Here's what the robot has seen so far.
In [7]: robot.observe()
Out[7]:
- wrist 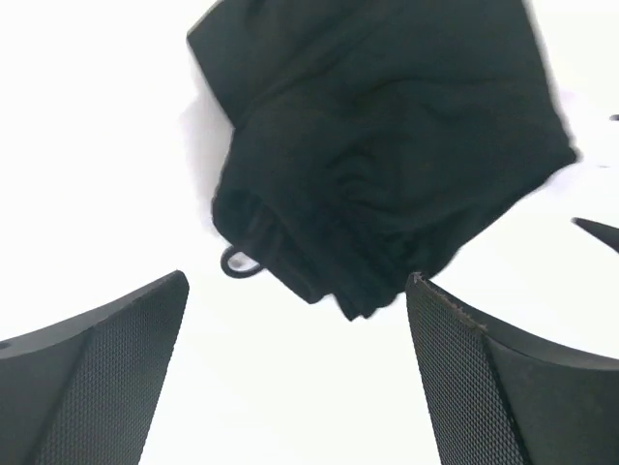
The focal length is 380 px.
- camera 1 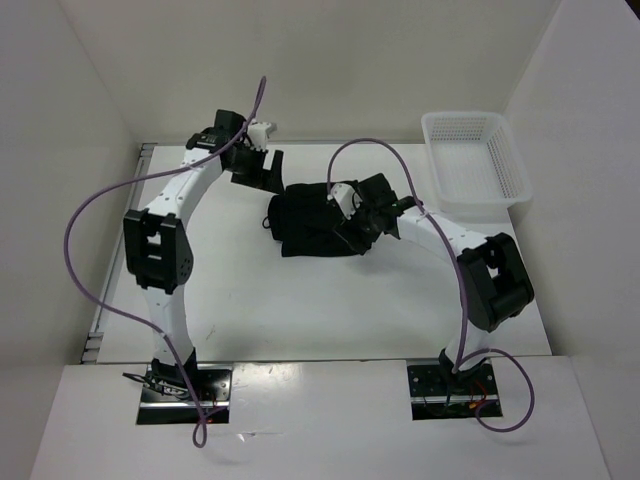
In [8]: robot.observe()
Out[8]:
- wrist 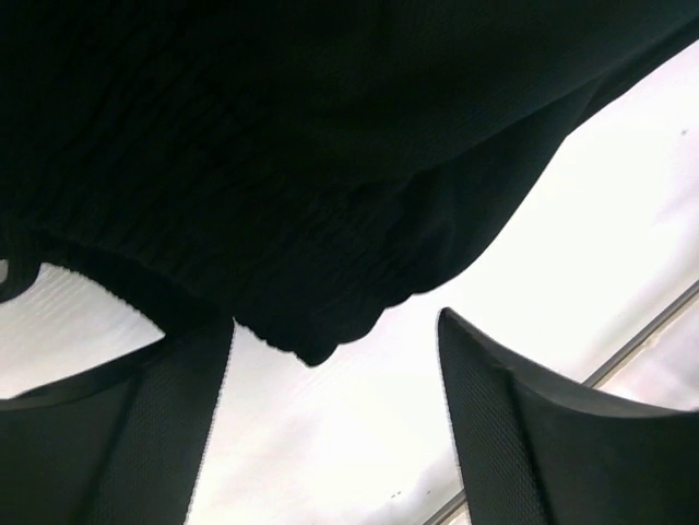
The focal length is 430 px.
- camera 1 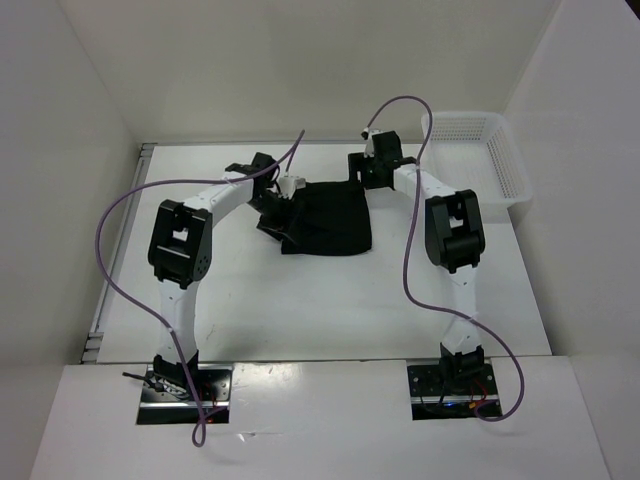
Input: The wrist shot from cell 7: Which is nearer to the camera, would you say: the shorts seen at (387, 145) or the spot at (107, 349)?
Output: spot at (107, 349)
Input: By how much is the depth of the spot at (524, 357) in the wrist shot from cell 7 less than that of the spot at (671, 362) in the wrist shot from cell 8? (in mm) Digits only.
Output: 359
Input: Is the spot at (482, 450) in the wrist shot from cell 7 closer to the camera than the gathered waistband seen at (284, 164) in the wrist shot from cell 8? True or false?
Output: True.
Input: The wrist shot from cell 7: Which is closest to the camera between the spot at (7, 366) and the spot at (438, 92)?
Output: spot at (7, 366)
